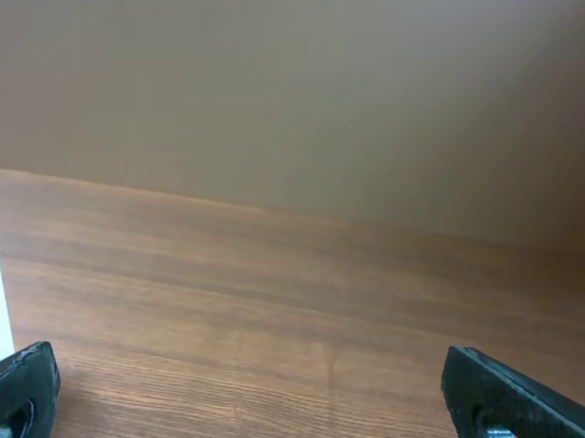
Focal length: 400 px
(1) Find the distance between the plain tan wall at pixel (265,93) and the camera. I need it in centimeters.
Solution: 55.4cm
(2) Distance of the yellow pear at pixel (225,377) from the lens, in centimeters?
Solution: not in frame
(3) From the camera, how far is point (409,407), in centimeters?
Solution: 33.7cm
